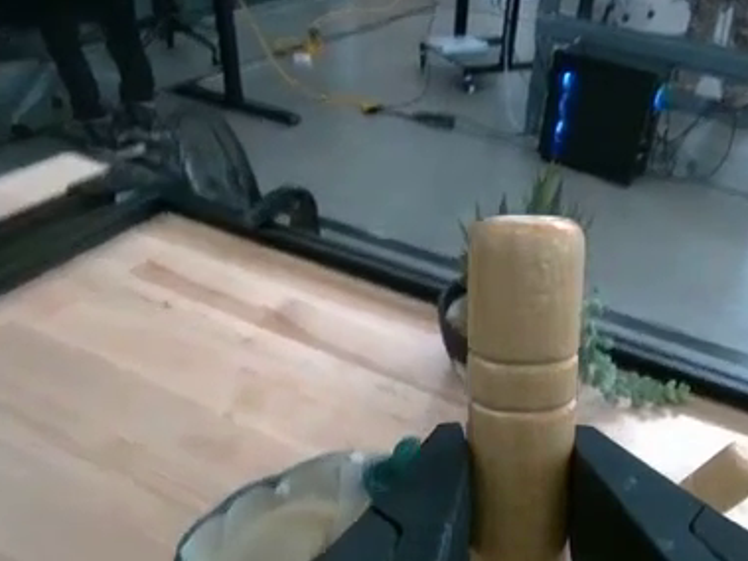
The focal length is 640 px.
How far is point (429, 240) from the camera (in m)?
2.340
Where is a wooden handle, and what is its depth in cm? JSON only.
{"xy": [731, 477], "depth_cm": 20.4}
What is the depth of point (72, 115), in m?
2.826
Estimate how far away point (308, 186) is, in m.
2.608
